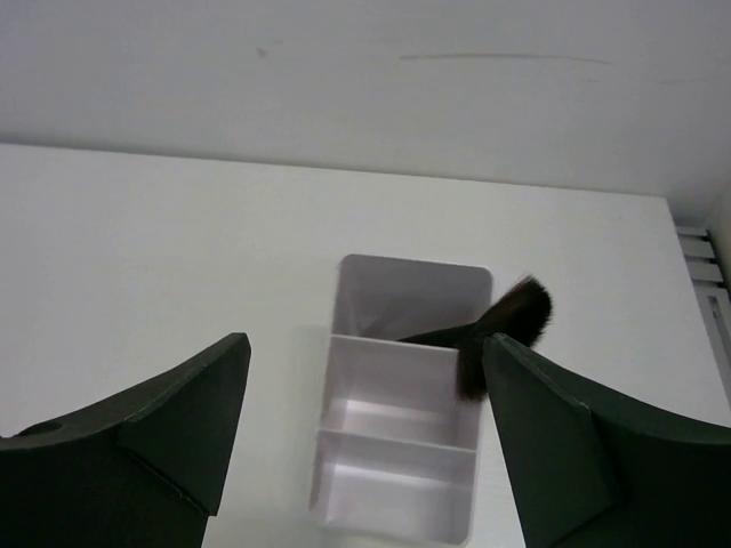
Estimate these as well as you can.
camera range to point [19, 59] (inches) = 18
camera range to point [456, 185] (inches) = 20
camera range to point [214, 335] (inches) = 16
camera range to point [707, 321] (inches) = 16
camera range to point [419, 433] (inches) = 14
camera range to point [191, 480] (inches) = 4
